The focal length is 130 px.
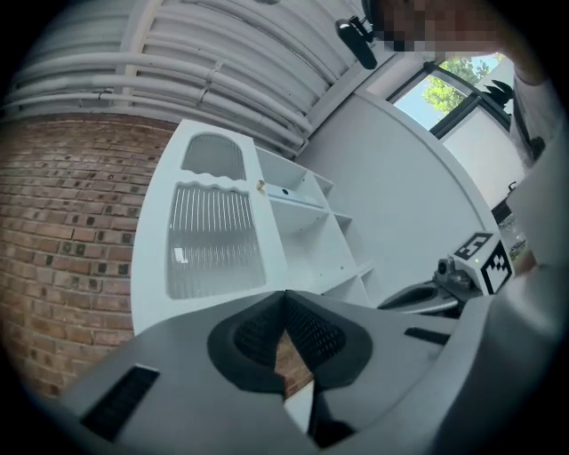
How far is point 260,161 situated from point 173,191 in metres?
0.501

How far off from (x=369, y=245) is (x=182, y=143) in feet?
4.018

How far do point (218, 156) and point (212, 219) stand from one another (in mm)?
232

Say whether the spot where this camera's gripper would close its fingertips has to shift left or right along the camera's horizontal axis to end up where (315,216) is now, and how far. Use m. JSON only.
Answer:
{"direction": "right", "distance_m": 0.145}

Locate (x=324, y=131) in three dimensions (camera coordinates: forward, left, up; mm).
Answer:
(1313, -448, 1052)

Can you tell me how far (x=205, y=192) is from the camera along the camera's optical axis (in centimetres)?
29.6

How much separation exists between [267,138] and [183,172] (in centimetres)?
112.8

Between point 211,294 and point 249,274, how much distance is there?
0.086 m

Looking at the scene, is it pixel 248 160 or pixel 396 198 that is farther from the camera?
pixel 396 198

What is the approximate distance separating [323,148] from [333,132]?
21.0 centimetres

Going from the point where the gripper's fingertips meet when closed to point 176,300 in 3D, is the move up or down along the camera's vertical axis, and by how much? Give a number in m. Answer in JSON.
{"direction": "down", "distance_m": 0.069}

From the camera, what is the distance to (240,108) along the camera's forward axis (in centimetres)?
82.8

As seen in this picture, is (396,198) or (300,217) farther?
(396,198)

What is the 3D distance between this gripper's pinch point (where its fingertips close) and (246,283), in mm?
180

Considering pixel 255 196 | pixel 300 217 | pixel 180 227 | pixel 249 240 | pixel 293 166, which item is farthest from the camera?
pixel 293 166

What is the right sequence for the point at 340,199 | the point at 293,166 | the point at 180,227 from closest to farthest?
the point at 180,227 < the point at 293,166 < the point at 340,199

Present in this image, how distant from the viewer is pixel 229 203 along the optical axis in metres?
0.323

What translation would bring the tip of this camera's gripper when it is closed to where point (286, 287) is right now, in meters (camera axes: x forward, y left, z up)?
(0.178, 0.005, -0.090)

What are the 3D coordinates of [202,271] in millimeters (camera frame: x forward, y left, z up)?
(219, 154, -87)

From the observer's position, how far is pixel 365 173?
0.994 meters

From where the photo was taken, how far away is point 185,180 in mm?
266

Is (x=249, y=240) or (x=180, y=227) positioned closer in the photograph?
(x=180, y=227)

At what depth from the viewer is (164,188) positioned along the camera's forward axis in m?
0.228

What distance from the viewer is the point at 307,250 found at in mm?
789

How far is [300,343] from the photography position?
0.081 m

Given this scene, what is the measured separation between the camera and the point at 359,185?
1035mm

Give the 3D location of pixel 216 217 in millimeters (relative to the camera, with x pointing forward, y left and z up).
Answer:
(286, 156, 17)
